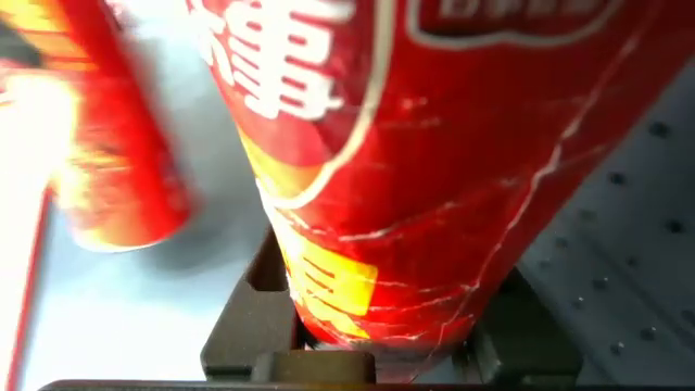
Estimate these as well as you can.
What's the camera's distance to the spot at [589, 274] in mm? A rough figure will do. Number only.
176
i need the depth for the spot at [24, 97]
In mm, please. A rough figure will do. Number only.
138
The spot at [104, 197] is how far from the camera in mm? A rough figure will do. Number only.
172
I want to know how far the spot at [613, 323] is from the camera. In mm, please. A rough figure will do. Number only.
171
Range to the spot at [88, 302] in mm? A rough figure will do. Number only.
233
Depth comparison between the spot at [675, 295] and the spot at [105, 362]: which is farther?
spot at [105, 362]
